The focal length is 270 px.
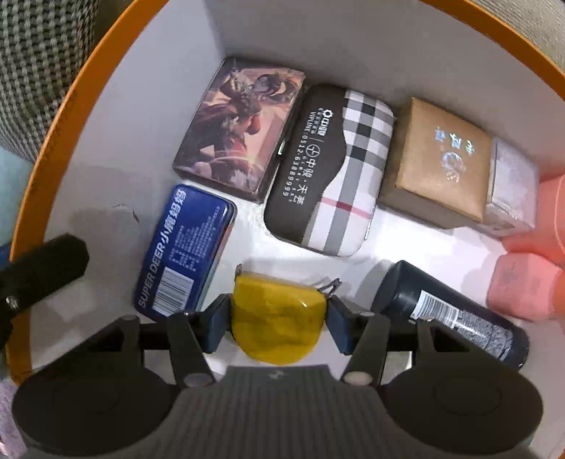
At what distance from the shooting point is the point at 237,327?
0.399 feet

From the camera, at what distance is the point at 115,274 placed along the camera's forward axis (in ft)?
0.41

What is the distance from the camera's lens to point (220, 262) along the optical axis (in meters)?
0.18

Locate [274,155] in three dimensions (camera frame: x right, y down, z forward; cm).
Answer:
(-0.5, -4.5, 15.9)

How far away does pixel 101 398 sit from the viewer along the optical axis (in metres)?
0.04

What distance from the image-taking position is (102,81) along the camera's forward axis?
74 mm

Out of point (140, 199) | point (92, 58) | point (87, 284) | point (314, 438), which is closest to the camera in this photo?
point (314, 438)

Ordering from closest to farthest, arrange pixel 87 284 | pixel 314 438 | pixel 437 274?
pixel 314 438, pixel 87 284, pixel 437 274

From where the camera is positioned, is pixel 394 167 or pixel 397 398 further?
pixel 394 167

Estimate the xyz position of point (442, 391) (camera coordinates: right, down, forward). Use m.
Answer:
(0.037, 0.037, 0.046)

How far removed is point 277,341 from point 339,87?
15.4 centimetres

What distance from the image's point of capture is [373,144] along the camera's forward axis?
15.6 cm

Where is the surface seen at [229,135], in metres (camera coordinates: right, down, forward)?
(-0.033, -0.058, 0.157)

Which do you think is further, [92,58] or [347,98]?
[347,98]

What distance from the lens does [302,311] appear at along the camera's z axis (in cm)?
11.8

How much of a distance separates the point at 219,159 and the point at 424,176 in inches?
4.65

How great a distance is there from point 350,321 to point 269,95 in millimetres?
137

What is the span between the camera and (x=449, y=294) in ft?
0.46

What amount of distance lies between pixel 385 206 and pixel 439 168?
4.7 cm

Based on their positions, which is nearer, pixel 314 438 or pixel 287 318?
pixel 314 438

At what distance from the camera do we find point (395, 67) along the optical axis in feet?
0.38

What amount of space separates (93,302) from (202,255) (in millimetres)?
71

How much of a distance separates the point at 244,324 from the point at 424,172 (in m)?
0.12
